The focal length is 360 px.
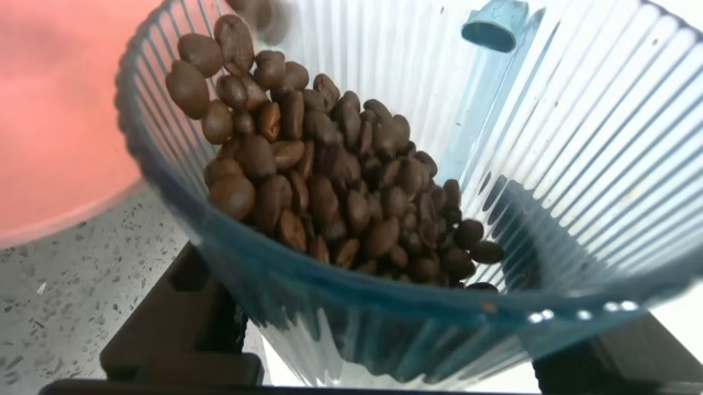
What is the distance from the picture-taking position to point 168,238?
7.78 inches

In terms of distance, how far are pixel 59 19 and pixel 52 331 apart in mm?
120

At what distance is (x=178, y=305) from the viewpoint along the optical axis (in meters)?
0.073

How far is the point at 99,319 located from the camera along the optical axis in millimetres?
161

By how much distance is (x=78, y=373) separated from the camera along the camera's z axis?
0.505ft

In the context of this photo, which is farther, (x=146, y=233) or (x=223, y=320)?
(x=146, y=233)

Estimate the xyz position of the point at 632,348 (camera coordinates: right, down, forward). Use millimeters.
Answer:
(55, 28, 68)

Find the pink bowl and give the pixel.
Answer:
(55, 110)

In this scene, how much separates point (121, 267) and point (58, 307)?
31 millimetres

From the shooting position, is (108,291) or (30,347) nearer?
(30,347)

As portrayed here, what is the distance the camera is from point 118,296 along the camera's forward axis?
0.557 feet

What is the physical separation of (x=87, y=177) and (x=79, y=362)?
12.1 cm

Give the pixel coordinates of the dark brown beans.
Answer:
[328, 175]

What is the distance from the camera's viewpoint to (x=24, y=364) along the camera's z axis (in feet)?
0.436

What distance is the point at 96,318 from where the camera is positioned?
0.523ft

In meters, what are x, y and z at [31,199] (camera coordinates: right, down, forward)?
(-0.062, 0.000, 0.068)

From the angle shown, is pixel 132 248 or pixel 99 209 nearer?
pixel 99 209

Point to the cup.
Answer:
(527, 165)

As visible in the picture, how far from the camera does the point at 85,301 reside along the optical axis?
0.502ft

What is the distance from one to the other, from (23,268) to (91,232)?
0.089 feet
